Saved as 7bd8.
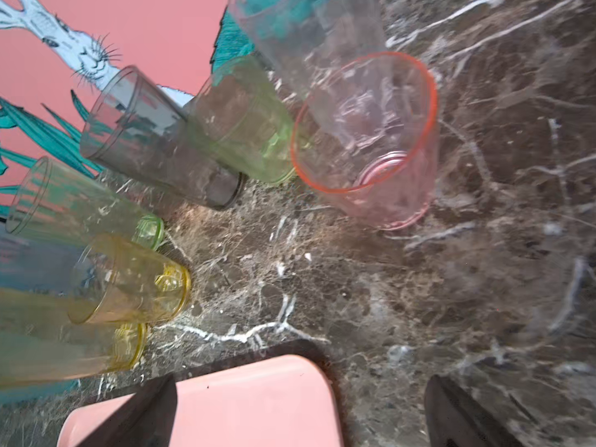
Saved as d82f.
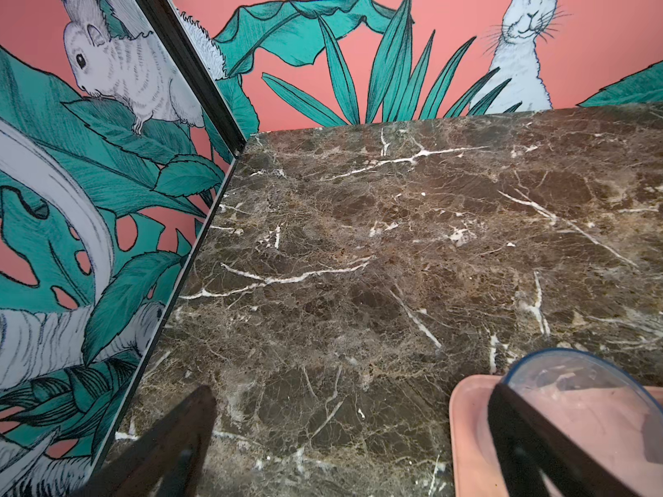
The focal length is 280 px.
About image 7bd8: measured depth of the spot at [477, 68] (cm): 23
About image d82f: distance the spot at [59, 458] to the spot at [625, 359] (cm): 62
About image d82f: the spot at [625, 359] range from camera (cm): 26
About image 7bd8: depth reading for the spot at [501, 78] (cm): 21
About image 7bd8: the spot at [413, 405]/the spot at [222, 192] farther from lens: spot at [222, 192]
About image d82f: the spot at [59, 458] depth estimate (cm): 35
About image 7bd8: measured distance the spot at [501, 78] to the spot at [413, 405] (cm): 23
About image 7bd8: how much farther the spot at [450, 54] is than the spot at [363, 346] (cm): 4
